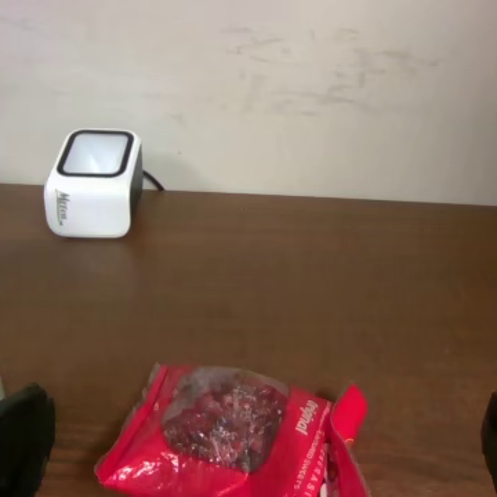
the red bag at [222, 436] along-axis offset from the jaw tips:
10.8 centimeters
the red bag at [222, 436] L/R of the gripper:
left
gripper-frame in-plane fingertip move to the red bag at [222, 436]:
2.5 centimeters to the left and 12.6 centimeters down
